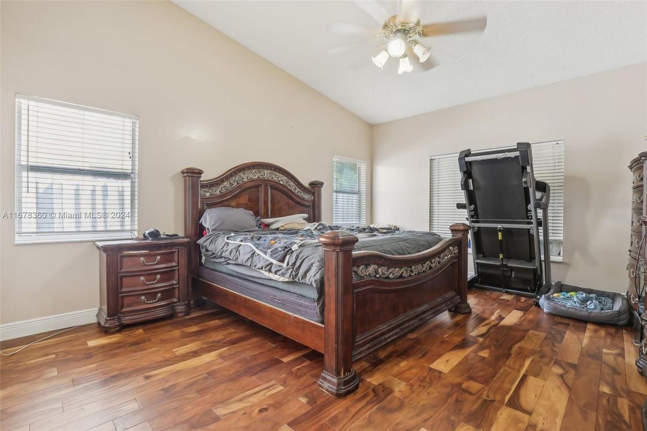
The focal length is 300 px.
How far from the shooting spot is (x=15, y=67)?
2463 mm

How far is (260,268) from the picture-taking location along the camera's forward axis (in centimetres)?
226

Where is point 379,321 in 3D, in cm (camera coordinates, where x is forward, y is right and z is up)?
(208, 39, -73)

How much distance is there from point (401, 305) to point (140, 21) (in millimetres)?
3749

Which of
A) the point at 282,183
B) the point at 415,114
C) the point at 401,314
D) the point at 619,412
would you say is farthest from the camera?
the point at 415,114

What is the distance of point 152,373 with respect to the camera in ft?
6.39

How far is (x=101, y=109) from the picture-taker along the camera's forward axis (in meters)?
2.88

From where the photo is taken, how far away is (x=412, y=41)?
238 centimetres

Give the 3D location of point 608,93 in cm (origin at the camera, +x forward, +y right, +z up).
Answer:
(344, 327, 139)

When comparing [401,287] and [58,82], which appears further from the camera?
[58,82]

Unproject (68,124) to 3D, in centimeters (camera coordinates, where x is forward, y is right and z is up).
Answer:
(273, -232, 82)

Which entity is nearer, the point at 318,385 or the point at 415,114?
the point at 318,385

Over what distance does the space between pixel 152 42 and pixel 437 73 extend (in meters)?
3.35

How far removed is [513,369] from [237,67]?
4.21 meters

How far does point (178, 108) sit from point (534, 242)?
4327mm

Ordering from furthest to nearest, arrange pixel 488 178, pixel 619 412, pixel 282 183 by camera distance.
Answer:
pixel 282 183
pixel 488 178
pixel 619 412

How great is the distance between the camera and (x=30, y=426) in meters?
1.46

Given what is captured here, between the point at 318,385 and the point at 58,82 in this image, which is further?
the point at 58,82

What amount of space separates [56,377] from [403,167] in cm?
497

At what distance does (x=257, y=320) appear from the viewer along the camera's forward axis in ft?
7.91

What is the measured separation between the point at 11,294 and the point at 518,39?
5.22 m

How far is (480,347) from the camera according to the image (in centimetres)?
230

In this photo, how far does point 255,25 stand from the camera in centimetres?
350
